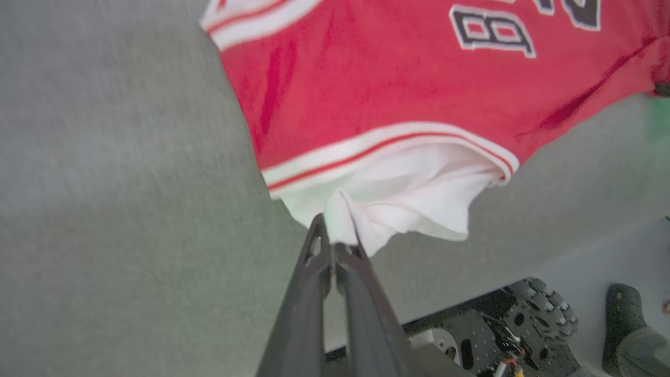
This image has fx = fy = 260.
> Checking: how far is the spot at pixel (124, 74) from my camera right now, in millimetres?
Roughly 137 millimetres.
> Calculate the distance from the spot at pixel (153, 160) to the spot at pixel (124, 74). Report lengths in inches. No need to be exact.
Roughly 2 inches.
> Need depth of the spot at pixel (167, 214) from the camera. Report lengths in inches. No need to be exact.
Roughly 6 inches.
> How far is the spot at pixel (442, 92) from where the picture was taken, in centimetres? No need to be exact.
Roughly 17 centimetres.
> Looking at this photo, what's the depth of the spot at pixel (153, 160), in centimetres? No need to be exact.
Roughly 14 centimetres.
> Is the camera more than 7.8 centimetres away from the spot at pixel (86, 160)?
Yep.
